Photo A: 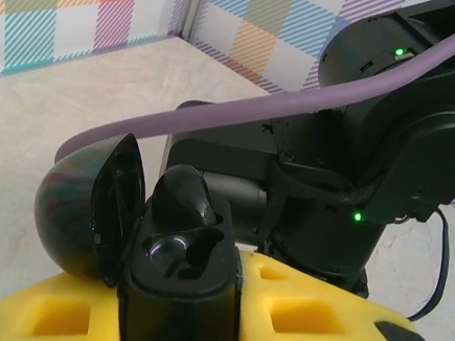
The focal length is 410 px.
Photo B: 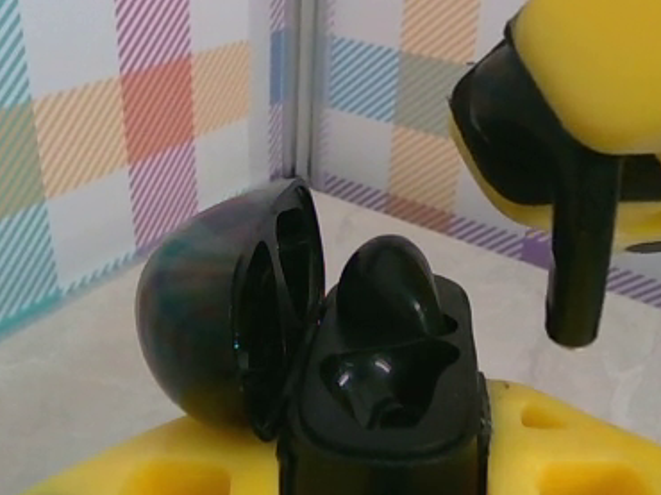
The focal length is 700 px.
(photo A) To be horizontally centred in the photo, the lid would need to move right.
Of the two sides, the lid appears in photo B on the left.
